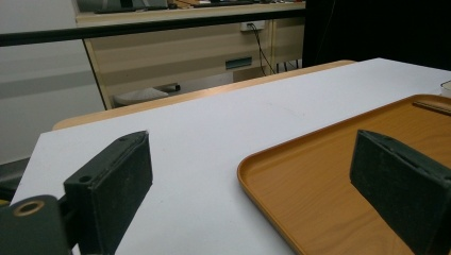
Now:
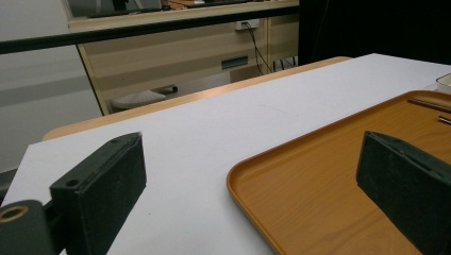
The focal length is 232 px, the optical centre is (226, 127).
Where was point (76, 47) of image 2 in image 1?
[82, 42]
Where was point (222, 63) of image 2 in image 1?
[227, 63]
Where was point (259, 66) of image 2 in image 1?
[262, 67]
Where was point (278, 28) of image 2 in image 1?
[283, 30]
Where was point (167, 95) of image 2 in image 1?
[170, 92]
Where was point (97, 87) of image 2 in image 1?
[101, 82]
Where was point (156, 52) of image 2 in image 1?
[162, 50]
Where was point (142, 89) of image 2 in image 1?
[145, 86]
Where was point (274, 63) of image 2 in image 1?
[278, 65]
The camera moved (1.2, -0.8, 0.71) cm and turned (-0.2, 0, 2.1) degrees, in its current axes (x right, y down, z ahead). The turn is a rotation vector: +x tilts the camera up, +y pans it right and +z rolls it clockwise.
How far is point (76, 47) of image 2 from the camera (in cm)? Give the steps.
In image 1: (82, 42)
Lens distortion: small
Without the rotation = (82, 42) rotated by (0.2, 0, -2.1) degrees = (79, 46)
Shift in x = 79 - 76 = 3 px, too small to triangulate
Estimated depth ≈ 110.6 cm
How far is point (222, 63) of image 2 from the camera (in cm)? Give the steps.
In image 1: (227, 63)
Lens distortion: small
Without the rotation = (227, 63) rotated by (0.2, 0, -2.1) degrees = (225, 62)
Shift in x = 225 - 222 = 3 px, too small to triangulate
Estimated depth ≈ 153.8 cm
